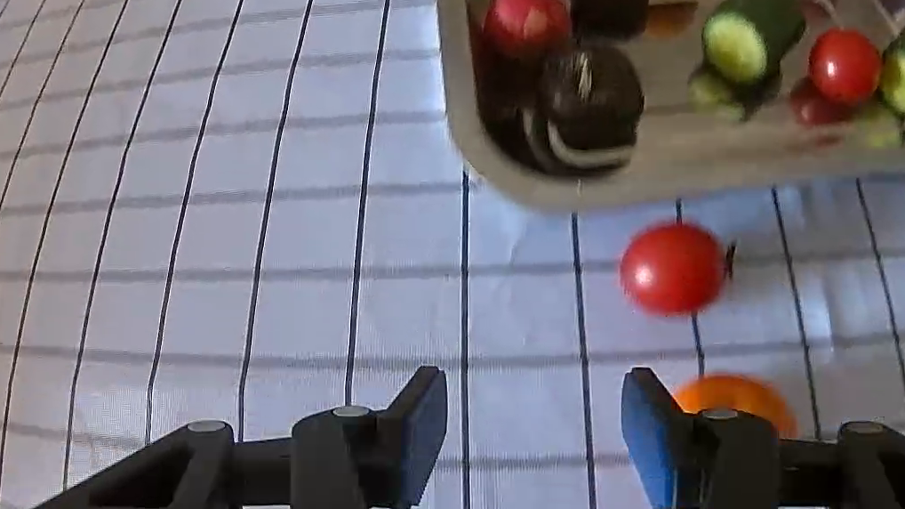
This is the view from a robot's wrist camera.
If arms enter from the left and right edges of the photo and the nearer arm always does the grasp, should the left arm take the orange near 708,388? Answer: no
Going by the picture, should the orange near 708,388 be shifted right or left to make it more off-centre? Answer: right
